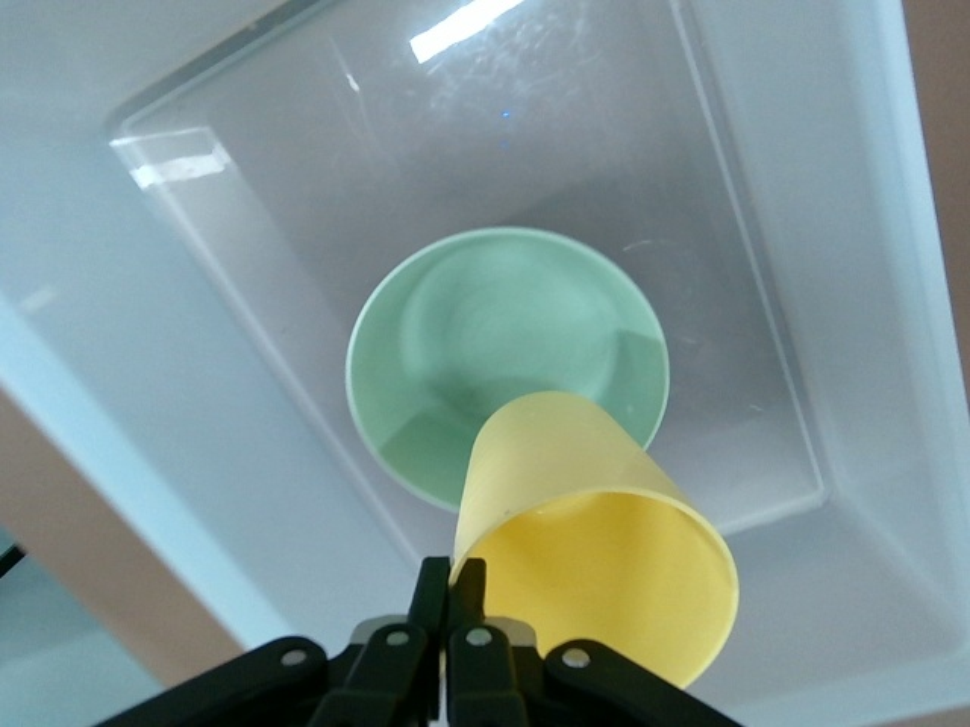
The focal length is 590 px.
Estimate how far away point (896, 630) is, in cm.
25.4
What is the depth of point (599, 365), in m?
0.261
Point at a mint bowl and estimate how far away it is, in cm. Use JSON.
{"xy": [508, 356], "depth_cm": 26.4}
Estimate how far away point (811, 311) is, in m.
0.251
